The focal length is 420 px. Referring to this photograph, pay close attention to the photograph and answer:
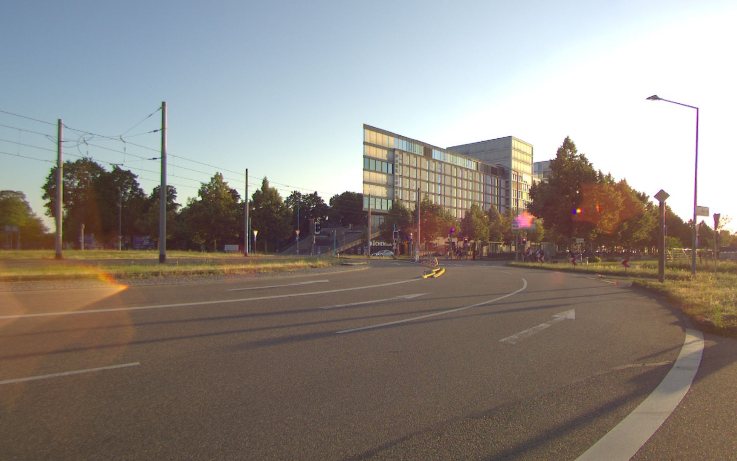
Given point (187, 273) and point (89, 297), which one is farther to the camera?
point (187, 273)

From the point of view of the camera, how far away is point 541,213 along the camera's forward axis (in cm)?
5473

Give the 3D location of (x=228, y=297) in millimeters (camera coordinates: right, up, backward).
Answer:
(-3567, -1627, -10539)

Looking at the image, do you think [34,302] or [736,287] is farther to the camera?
[736,287]

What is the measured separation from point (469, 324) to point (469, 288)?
6.66 metres

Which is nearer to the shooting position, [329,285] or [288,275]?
[329,285]

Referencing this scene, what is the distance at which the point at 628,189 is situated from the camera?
67958 mm

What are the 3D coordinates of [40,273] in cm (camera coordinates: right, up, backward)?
(-1012, -129, -1266)

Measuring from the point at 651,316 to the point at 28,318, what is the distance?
1272 cm

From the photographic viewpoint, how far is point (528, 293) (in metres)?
13.4

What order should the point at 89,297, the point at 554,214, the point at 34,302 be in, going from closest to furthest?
the point at 34,302 → the point at 89,297 → the point at 554,214

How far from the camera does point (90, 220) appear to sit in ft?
251

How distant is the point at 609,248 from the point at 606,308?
65.9 metres

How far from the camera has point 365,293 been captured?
12091mm

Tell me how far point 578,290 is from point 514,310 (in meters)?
6.60

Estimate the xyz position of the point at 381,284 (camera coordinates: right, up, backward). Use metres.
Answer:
(0.45, -1.82, -14.77)

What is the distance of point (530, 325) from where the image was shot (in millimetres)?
8126

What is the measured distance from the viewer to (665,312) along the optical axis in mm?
10558

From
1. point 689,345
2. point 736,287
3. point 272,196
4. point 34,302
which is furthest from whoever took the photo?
point 272,196

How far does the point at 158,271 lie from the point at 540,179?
47715mm

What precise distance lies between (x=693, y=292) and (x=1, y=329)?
17.6 m

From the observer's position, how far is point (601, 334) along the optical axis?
7.60m

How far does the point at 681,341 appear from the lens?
23.7 feet
